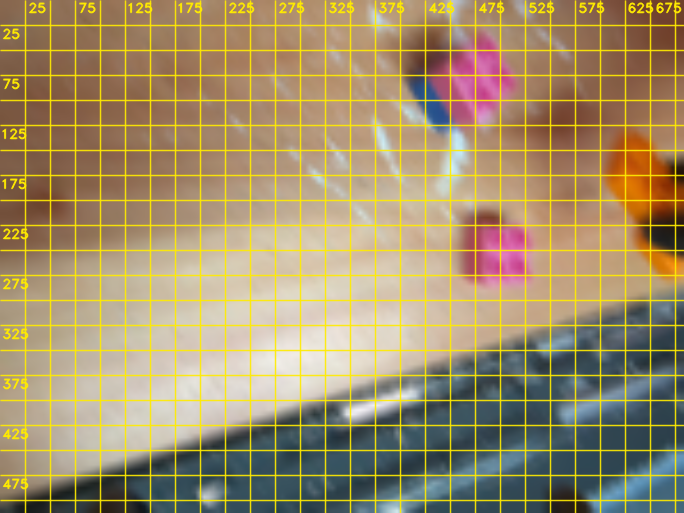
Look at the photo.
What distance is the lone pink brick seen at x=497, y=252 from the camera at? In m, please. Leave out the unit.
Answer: 0.285
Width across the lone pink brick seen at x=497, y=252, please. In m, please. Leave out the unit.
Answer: 0.037
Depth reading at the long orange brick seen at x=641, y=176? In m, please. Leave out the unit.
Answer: 0.267
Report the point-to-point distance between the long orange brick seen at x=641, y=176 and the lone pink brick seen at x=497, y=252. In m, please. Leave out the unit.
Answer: 0.083
